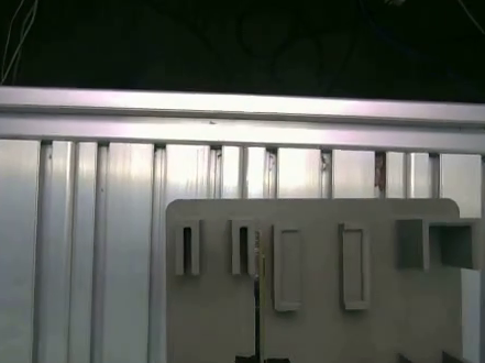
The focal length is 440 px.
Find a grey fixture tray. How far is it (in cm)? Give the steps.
Position in the image: (361, 278)
Edge pixels: (167, 311), (461, 311)
Apparent span = 461 - 167 = 294 px
Actual span ~ 20.6 cm
Distance from the camera = focal length * actual span / apparent span = 440 * 20.6 / 294 = 30.8 cm
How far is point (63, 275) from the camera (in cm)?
30.4
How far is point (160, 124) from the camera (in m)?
0.311
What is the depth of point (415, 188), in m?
0.315
